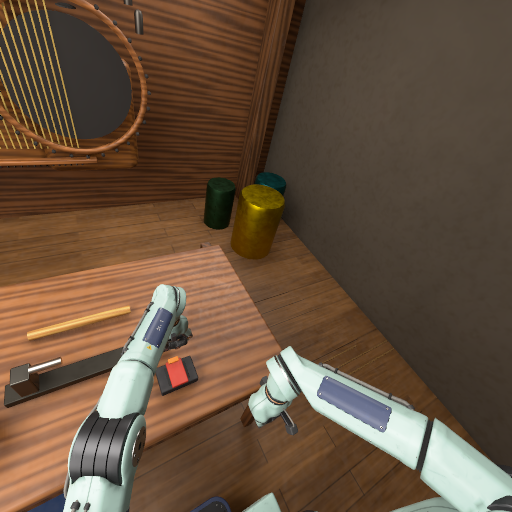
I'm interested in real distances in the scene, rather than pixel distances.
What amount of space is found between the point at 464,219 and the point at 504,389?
1.10 m

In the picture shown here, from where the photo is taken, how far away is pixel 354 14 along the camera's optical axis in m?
2.08

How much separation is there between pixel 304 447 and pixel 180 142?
2.81 metres

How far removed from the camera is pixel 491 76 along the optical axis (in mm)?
1479

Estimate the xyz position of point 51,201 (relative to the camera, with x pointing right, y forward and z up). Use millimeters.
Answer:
(-1946, 2588, 519)

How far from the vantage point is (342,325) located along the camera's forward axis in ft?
7.97

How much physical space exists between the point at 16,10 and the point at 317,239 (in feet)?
9.34

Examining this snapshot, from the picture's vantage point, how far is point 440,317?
1.97 meters

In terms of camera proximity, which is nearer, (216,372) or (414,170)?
(216,372)

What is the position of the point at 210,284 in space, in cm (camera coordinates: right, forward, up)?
(-23.9, 142.7, -15.0)

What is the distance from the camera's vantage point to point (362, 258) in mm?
2471

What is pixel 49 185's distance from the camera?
2485 mm

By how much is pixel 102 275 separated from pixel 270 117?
8.459 ft

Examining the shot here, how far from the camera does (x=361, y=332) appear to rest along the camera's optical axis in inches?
95.14

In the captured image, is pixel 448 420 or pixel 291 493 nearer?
pixel 291 493

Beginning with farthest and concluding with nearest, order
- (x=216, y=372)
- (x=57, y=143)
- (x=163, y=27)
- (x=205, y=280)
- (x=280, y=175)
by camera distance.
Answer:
1. (x=280, y=175)
2. (x=163, y=27)
3. (x=57, y=143)
4. (x=205, y=280)
5. (x=216, y=372)

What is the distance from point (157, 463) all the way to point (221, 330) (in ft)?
2.99

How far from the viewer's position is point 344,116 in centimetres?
233.5

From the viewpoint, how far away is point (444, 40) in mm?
1627

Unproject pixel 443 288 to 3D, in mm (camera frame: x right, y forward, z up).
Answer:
(1320, 1915, -229)

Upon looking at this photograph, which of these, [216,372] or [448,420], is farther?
[448,420]

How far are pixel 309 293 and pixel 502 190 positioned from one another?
157.5 centimetres

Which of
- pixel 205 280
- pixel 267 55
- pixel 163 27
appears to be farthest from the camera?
pixel 267 55
